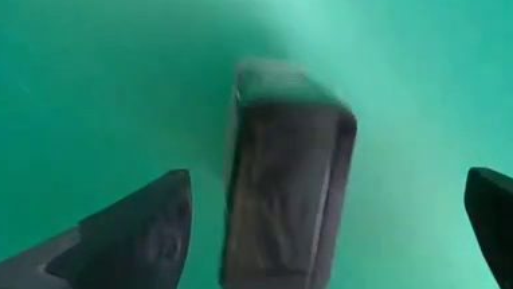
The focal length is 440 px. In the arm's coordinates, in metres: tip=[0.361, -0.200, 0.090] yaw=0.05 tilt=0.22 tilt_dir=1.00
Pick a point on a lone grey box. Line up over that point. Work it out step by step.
Lone grey box: at (285, 196)
Spot straight below the gripper: (330, 181)
Offset right in the picture ≈ -0.012 m
Offset up in the picture ≈ -0.004 m
Picture right, in the arm's axes = (cos(yaw), sin(yaw)) = (cos(0.05), sin(0.05)) = (0.999, 0.050)
Picture up, in the arm's axes = (-sin(yaw), cos(yaw)) = (-0.050, 0.999)
Move = offset right × picture right + offset up × picture up = -0.012 × (0.999, 0.050) + (-0.004) × (-0.050, 0.999) = (-0.012, -0.005) m
Target = tip + move = (0.361, -0.200) + (-0.012, -0.005) = (0.349, -0.205) m
Distance to move = √((-0.012)² + (-0.005)²) = 0.013 m
Already lined up (within 0.02 m)? 0.013 < 0.02, so yes
